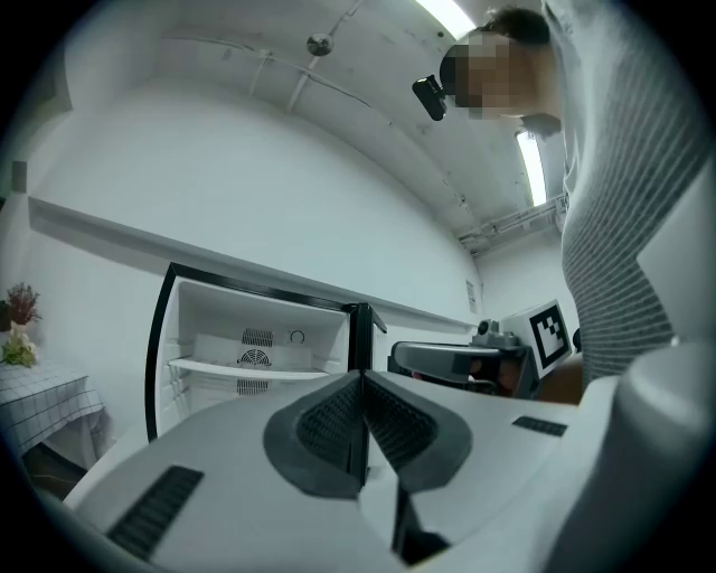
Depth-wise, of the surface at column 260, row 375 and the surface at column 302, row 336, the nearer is the surface at column 260, row 375.
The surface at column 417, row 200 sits 215.9 cm from the camera.
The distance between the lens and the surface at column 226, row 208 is 73.3 cm.
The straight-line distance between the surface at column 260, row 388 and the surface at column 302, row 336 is 20.8 cm.
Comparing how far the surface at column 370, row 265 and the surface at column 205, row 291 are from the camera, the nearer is the surface at column 205, row 291.
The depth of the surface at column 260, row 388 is 40.7 cm.
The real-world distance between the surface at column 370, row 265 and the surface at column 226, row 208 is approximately 101.1 cm.
